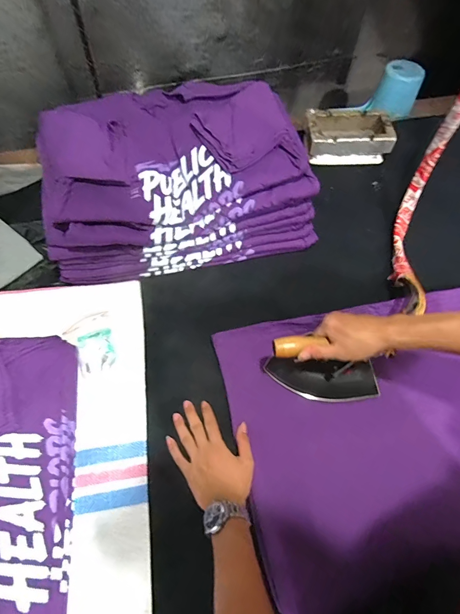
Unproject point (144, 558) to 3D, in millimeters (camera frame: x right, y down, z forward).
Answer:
(-127, 376, 498)

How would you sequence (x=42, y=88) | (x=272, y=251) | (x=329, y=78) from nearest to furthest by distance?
(x=272, y=251), (x=42, y=88), (x=329, y=78)

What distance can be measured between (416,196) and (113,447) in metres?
0.817

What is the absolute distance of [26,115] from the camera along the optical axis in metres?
1.091

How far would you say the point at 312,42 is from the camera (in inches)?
44.70

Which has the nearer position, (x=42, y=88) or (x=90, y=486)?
(x=90, y=486)

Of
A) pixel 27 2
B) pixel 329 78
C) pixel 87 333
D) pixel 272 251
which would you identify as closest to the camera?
pixel 87 333

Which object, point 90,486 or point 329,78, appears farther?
point 329,78

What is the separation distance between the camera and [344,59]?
4.037ft

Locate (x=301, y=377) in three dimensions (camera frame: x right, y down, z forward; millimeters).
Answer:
(131, 130, 613)

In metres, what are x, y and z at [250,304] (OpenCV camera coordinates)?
(0.043, -0.005, 0.693)

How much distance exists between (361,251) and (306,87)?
82.0cm

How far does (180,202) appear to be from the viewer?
0.702 metres

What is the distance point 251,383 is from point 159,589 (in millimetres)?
331

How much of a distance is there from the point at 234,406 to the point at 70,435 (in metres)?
0.279

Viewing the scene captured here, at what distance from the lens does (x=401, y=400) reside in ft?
1.961

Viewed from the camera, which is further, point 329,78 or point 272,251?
point 329,78

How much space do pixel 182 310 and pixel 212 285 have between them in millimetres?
81

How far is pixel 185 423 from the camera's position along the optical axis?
58.4cm

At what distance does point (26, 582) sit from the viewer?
438 millimetres

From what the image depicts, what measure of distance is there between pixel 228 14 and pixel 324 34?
349 millimetres

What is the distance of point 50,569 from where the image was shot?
455mm

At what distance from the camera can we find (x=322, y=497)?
1.792ft
